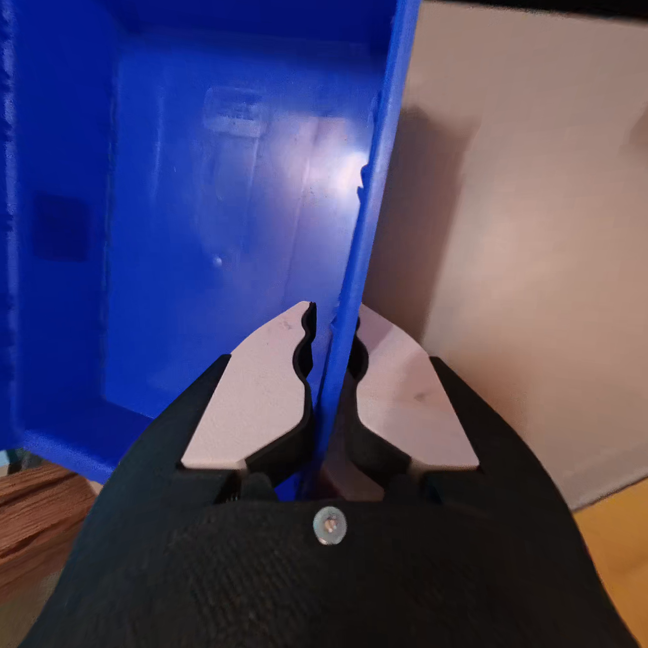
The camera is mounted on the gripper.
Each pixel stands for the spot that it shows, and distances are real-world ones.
I'd like to know the distance between the spot at (449, 383) and the spot at (462, 286). No need to be exact.
Close to 4 in.
Depth-wise, which is further back, the spot at (449, 383) or the spot at (19, 245)?
It would be the spot at (19, 245).
How much more depth does the spot at (396, 286) have than the spot at (388, 424)? No need to be exact.
The spot at (396, 286) is 5 in farther back.
what depth is the spot at (598, 77) at
No need to be exact.
Maybe 5 in.
